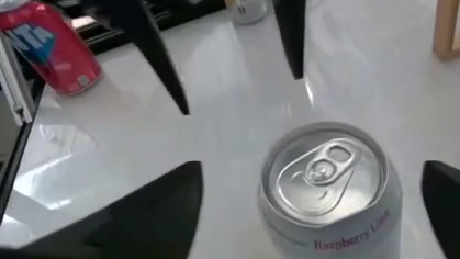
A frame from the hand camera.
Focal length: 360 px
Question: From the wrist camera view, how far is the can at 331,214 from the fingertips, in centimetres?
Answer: 3.2 cm

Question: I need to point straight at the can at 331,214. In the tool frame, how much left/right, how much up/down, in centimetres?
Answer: 0.9 cm to the right; 2.5 cm down

